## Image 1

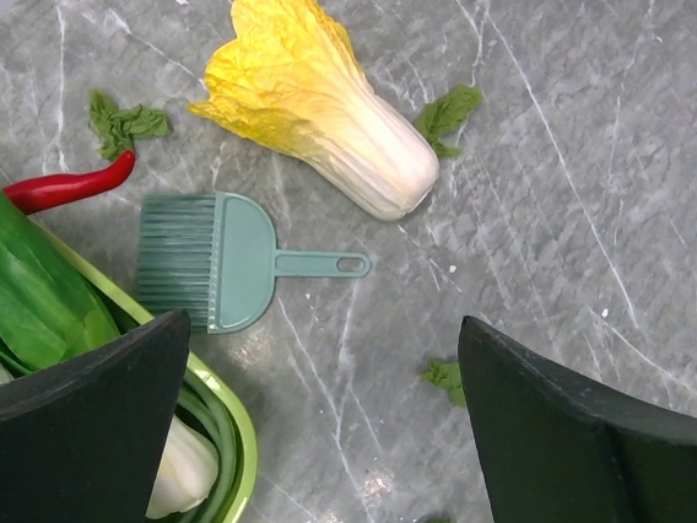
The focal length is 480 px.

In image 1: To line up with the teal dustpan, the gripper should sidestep left.
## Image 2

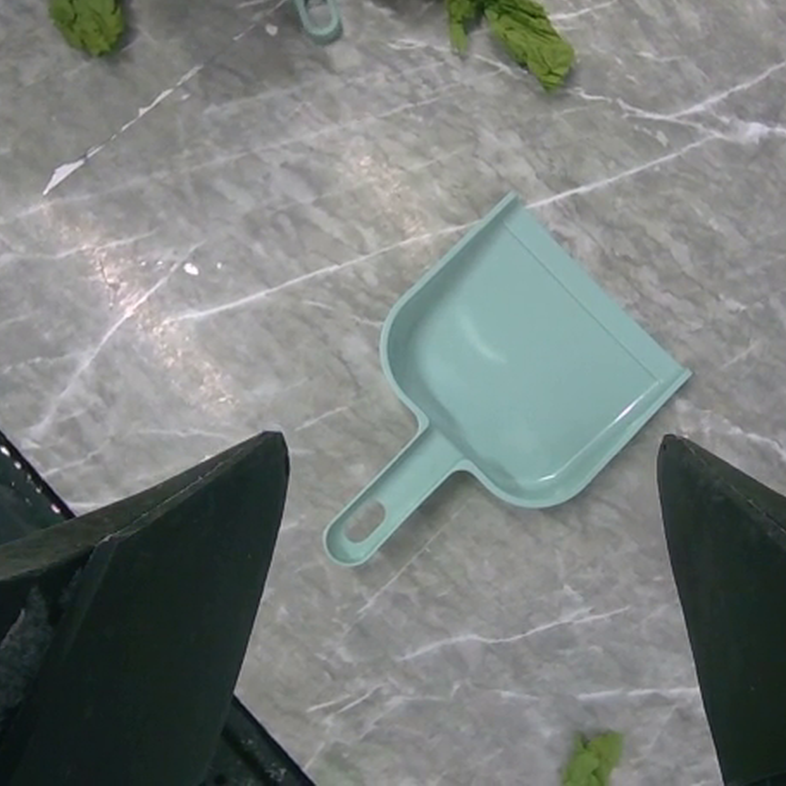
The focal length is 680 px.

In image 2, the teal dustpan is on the right.
